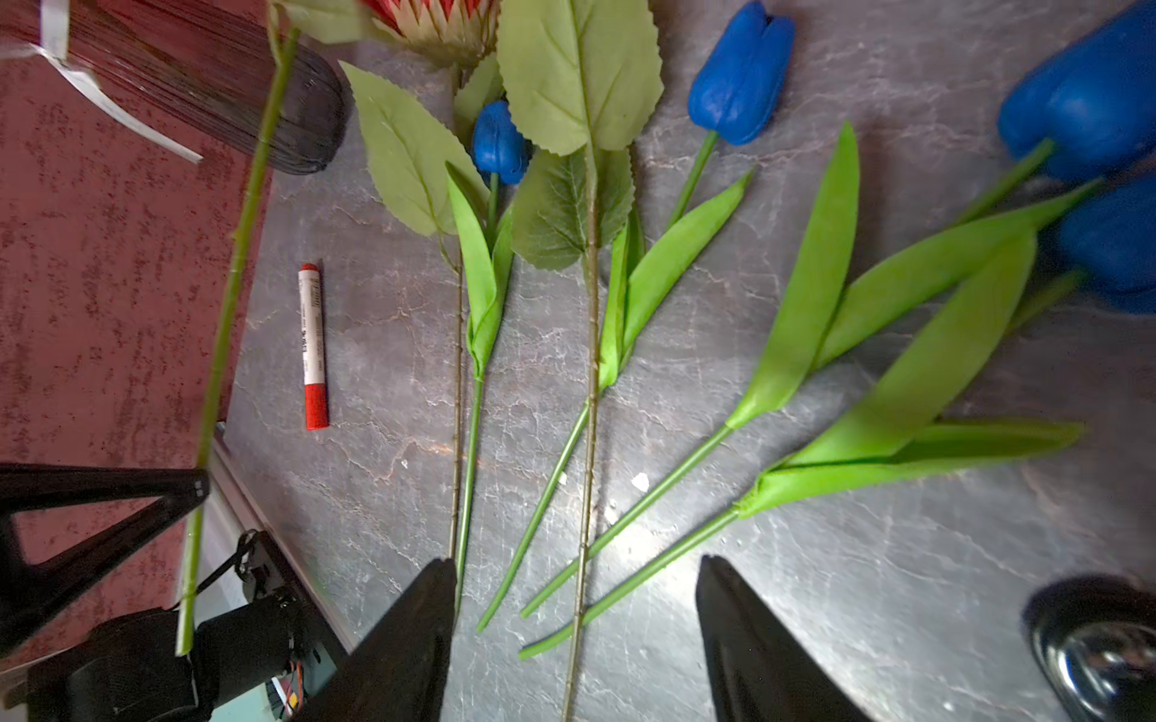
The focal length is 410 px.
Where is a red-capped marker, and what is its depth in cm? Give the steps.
Pixel: (310, 274)
Edges: (308, 263), (317, 429)
Apparent size = √((317 − 308)² + (429 − 263)²) = 166 px
Real size ≈ 14.3 cm
Depth = focal length × real size / apparent size = 410 × 14.3 / 166 = 35.3 cm
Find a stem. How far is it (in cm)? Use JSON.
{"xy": [724, 432], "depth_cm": 17.3}
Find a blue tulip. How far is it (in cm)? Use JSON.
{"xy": [500, 144], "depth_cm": 23.5}
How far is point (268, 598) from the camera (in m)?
0.37
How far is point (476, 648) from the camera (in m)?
0.26
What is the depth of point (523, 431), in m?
0.25
